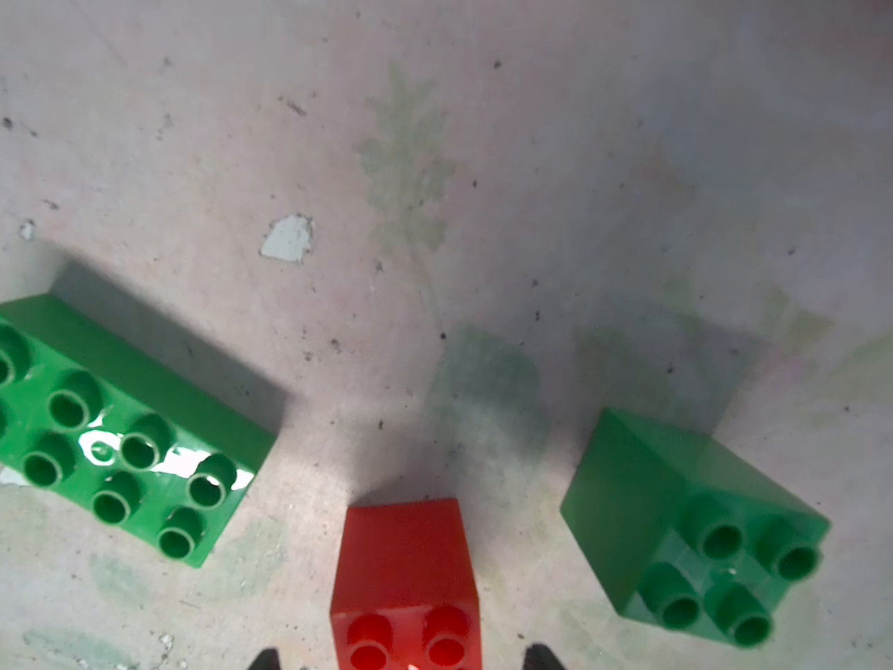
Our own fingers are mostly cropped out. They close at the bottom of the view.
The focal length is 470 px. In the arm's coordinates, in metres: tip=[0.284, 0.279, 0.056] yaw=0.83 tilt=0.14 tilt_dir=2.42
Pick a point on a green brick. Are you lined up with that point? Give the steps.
Green brick: pixel (67, 404)
Going straight down, the gripper lands at: (396, 650)
Error right in the picture ≈ -0.074 m
Error up in the picture ≈ 0.044 m
Picture right, in the arm's axes = (cos(yaw), sin(yaw)) = (cos(0.83), sin(0.83)) = (0.675, 0.738)
Picture up, in the arm's axes = (-sin(yaw), cos(yaw)) = (-0.738, 0.675)
Move = error right × picture right + error up × picture up = -0.074 × (0.675, 0.738) + 0.044 × (-0.738, 0.675) = (-0.082, -0.025) m
Target = tip + move = (0.284, 0.279) + (-0.082, -0.025) = (0.202, 0.254) m
Distance to move = √((-0.082)² + (-0.025)²) = 0.086 m
Lined up (within 0.02 m)? 0.086 ≥ 0.02, so no
